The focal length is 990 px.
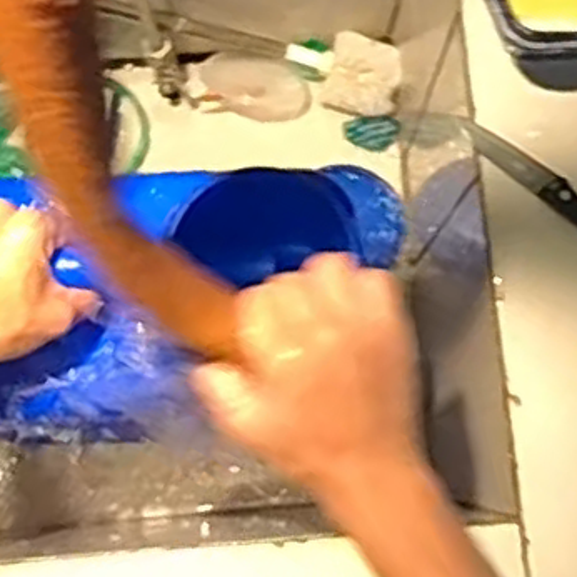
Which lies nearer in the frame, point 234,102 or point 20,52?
point 20,52

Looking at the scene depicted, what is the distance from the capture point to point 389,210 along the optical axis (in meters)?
1.02

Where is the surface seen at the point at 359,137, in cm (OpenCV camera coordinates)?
(7.4, -15.8, 102.8)

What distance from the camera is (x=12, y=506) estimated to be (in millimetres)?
973

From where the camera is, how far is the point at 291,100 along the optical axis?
1.00 metres

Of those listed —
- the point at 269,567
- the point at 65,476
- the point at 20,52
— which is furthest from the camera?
the point at 65,476

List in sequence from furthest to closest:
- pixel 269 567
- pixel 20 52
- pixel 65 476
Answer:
pixel 65 476
pixel 269 567
pixel 20 52

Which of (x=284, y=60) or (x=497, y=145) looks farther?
(x=284, y=60)

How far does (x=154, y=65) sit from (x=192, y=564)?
56.8 centimetres

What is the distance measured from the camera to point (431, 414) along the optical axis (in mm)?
915

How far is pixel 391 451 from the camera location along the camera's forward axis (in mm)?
490

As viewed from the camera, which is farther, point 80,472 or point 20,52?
point 80,472

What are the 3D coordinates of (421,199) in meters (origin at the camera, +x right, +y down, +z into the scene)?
(0.140, -0.094, 1.040)

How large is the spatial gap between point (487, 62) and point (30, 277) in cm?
32.8

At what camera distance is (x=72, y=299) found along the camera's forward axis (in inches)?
22.57

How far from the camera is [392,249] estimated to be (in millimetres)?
1021

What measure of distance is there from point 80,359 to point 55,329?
0.160 ft

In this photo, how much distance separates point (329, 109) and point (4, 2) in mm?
755

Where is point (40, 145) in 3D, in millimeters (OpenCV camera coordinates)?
(-89, -52, 357)

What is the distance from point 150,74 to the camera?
102.5 cm

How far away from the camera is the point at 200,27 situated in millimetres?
971

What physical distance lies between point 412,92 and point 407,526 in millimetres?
617

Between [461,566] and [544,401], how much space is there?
0.18m
